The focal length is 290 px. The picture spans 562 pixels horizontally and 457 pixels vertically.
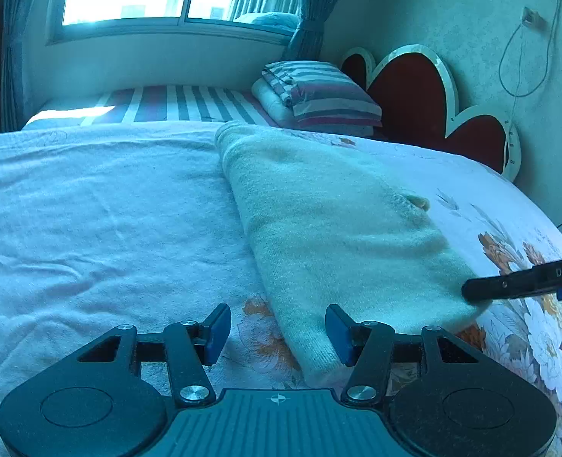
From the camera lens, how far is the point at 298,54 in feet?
5.433

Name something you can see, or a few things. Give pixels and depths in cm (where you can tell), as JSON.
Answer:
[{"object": "cream knit garment", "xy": [339, 226], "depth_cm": 19.6}, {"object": "bed", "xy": [99, 222], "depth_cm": 20.5}, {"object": "window", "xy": [145, 1]}, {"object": "red heart-shaped headboard", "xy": [411, 92], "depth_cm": 132.3}]

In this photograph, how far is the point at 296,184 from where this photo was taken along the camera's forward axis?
240mm

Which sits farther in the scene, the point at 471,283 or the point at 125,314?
the point at 471,283

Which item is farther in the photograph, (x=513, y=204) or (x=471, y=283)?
(x=513, y=204)

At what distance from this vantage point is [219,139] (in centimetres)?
29.7

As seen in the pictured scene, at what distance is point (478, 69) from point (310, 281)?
1.480 m

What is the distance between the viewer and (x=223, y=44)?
1531mm

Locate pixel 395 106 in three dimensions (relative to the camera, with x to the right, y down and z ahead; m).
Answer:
(0.661, -0.709, 1.457)

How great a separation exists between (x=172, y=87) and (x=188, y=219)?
1.686 meters

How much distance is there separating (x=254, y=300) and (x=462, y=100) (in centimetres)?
147.8

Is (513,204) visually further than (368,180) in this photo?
Yes

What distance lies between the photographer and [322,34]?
5.279ft

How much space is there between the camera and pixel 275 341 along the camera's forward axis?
0.164m

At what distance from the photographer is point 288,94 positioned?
4.286 ft

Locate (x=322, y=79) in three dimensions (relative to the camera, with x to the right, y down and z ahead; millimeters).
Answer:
(214, -764, 1313)

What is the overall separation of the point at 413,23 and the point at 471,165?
1.255 meters

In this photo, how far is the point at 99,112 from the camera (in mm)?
1122
